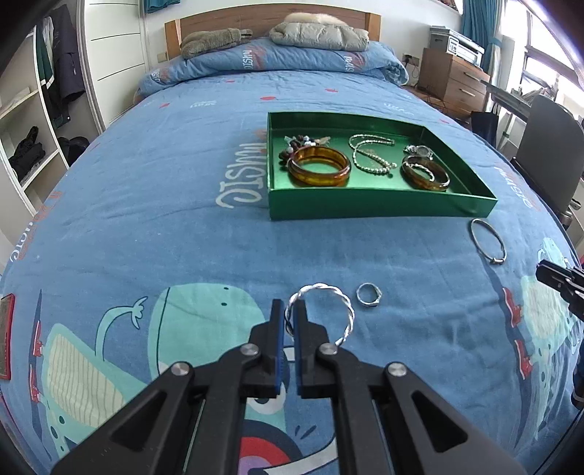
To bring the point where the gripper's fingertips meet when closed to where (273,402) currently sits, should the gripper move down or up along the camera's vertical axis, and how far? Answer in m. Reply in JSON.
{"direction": "down", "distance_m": 0.068}

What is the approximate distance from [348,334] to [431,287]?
0.289 ft

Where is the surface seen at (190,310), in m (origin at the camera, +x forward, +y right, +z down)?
(0.157, -0.076, 0.050)

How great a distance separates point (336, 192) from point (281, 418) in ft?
0.588

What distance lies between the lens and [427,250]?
0.187 m

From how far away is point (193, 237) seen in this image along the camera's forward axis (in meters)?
0.198

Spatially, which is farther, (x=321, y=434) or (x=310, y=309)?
(x=310, y=309)

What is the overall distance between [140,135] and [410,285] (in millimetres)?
586

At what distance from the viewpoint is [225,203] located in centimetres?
22.2

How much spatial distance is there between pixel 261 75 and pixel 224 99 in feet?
1.542

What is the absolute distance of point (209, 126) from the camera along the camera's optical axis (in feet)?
1.209

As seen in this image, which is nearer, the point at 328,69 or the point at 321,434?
the point at 321,434

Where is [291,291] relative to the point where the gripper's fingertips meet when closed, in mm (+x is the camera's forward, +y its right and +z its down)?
(37, 2, 0)

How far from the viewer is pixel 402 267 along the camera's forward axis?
0.177 metres

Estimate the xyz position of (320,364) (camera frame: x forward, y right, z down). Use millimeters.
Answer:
(71, 11, 42)

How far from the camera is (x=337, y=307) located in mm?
160

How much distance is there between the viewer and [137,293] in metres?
0.163

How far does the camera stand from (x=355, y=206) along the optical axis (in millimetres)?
200

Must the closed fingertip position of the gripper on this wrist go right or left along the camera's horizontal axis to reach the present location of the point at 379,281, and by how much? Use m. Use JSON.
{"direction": "right", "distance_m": 0.074}

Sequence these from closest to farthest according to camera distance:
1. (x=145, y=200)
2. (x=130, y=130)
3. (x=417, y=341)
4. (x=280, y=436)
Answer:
(x=280, y=436) < (x=417, y=341) < (x=145, y=200) < (x=130, y=130)

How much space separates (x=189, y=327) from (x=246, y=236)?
92mm

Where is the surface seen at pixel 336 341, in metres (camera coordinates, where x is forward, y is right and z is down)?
(0.144, 0.033, 0.066)

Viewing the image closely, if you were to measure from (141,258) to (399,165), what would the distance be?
0.341m

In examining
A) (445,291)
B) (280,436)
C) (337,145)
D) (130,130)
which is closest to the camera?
(280,436)

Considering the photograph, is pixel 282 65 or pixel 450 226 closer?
pixel 450 226

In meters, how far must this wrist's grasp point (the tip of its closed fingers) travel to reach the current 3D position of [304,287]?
0.039

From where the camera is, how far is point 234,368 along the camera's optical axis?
0.204 ft
